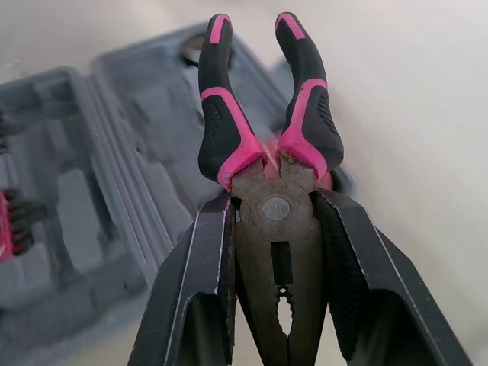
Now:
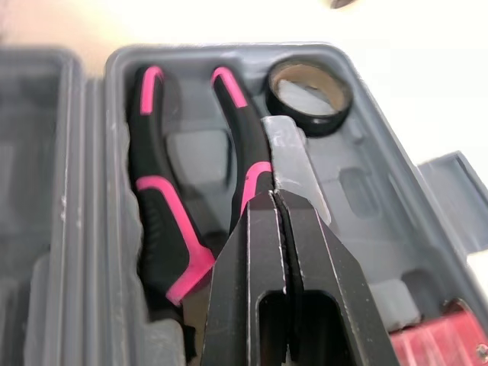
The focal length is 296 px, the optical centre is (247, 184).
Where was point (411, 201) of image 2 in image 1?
[270, 95]
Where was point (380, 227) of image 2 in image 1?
[259, 113]
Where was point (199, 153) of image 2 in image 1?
[156, 105]
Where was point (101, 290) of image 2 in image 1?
[125, 165]
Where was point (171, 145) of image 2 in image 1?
[141, 105]
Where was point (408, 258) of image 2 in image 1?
[273, 122]
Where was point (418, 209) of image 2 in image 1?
[274, 97]
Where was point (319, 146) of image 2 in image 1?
hidden
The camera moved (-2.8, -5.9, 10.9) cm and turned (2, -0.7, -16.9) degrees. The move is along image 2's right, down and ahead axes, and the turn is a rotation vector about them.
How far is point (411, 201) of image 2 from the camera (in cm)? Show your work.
Match in image 1: (270, 95)
Lens distortion: small
With the camera's turn undone = (270, 95) rotated by (-2, 0.7, 16.9) degrees = (297, 117)
Parallax in x = 297 - 411 = -114 px
Pixels from centre = 297 - 247 = 50 px
Depth = (focal length × move right - pixels from centre × move ahead) / parallax = (296 × (-2.8) - 50 × 10.9) / (-114) = (-828.8 - 545) / (-114) = -1373.8 / (-114) = 12.1 cm
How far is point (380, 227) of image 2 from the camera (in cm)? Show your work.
Match in image 1: (259, 113)
Lens distortion: small
With the camera's turn undone = (259, 113) rotated by (-2, 0.7, 16.9) degrees = (281, 131)
Parallax in x = 281 - 380 = -99 px
Pixels from centre = 281 - 247 = 34 px
Depth = (focal length × move right - pixels from centre × move ahead) / parallax = (296 × (-2.8) - 34 × 10.9) / (-99) = (-828.8 - 370.6) / (-99) = -1199.4 / (-99) = 12.1 cm
